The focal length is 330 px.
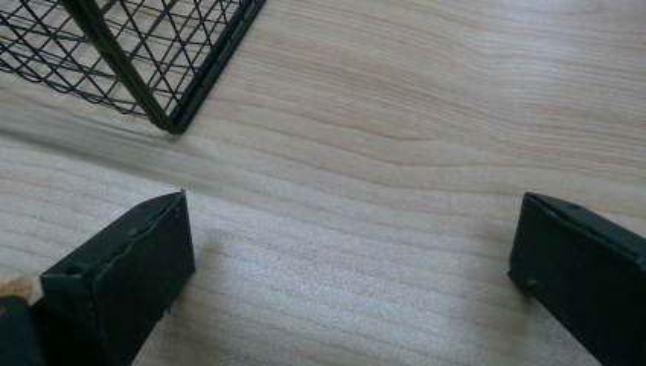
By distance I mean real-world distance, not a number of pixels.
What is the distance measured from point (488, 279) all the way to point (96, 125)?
0.456 ft

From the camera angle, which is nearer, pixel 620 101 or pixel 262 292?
pixel 262 292

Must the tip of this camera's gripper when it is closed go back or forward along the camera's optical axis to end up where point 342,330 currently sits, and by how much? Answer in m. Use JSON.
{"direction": "back", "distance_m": 0.025}

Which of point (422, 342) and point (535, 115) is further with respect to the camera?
point (535, 115)

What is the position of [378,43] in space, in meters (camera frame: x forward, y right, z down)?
(0.136, 0.023, -0.057)

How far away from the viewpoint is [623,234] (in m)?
0.063

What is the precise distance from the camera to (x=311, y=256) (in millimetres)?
96

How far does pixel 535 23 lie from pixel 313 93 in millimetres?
103

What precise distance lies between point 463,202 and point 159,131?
106 millimetres

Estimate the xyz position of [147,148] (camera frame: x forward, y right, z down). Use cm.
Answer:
(11.3, -6.0, -1.2)

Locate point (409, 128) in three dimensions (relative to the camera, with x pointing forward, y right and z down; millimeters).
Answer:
(117, 31, -19)

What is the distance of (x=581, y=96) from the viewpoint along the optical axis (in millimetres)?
124

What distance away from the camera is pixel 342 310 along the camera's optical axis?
0.090 m

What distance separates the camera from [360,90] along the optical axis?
12.5cm

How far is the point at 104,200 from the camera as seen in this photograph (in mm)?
105

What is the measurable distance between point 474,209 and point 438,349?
4.3 centimetres

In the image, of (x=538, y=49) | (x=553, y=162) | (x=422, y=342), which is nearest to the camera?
(x=422, y=342)

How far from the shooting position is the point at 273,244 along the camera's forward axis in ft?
0.322

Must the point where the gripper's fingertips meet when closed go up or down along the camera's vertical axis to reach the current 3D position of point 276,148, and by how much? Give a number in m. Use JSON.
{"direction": "up", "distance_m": 0.018}

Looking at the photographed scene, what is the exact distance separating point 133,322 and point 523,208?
0.086m

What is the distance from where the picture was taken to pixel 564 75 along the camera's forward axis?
12.8cm

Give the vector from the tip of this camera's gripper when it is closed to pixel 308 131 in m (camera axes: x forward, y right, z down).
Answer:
(0.004, -0.014, -0.024)

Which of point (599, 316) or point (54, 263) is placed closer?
point (599, 316)

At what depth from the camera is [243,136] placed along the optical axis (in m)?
0.116

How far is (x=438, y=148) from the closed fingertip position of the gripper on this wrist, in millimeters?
36

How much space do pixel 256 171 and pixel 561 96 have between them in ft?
0.381

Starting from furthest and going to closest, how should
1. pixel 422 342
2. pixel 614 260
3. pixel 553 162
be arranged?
pixel 553 162
pixel 422 342
pixel 614 260
